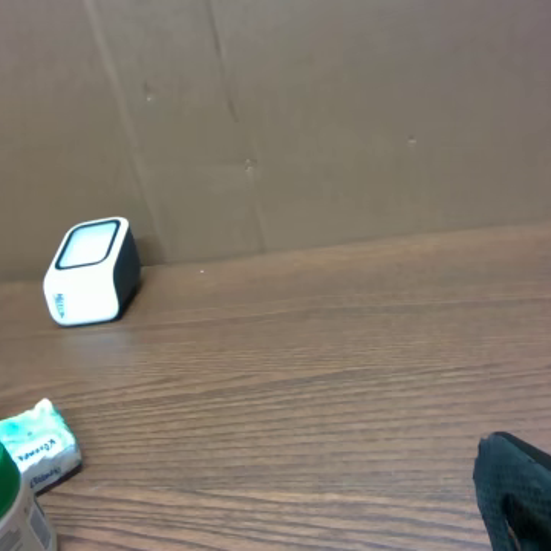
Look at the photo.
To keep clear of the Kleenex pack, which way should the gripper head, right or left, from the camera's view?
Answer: right
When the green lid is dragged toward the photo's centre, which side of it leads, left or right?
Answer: right
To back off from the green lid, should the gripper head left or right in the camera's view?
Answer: right
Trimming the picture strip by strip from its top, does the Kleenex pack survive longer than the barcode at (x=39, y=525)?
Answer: no
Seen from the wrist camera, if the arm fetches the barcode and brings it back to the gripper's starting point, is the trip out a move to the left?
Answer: yes
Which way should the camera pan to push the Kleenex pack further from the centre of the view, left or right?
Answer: right
